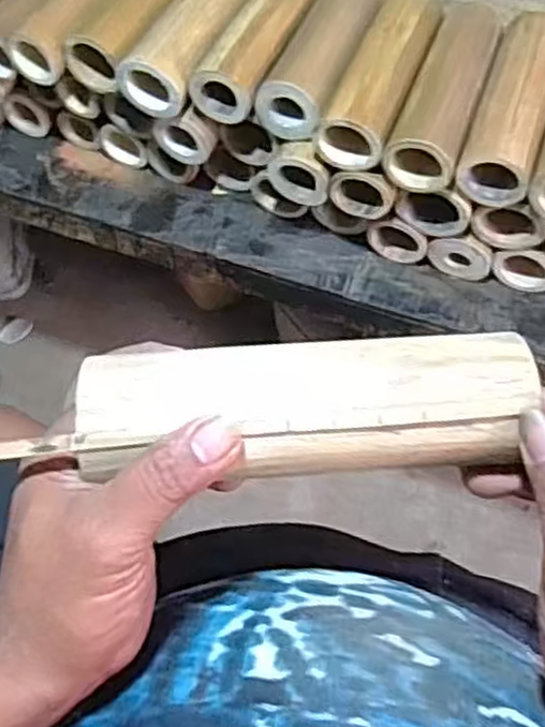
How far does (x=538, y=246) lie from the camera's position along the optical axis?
0.609m

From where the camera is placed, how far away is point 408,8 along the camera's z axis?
2.032 feet

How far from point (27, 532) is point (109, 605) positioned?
42 mm

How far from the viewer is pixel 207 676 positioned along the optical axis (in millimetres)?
330

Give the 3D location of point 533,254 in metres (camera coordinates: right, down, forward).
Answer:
(0.205, -0.090, 0.623)

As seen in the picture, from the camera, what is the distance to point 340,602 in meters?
0.361

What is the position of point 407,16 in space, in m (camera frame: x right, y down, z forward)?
(0.110, -0.286, 0.613)

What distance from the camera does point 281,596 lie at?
36.5cm

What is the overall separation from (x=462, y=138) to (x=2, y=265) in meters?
0.892

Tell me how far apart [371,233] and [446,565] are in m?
0.307

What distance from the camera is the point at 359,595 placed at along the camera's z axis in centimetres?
36.8

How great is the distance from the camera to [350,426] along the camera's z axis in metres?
0.308

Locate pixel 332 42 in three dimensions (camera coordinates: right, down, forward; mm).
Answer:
(47, -259, 600)

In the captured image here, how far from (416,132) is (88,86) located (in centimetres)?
29.3

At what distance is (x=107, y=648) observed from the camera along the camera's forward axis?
0.305 metres

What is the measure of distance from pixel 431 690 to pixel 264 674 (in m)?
0.064

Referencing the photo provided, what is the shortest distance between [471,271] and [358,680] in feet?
1.325

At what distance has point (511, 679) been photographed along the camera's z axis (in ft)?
1.118
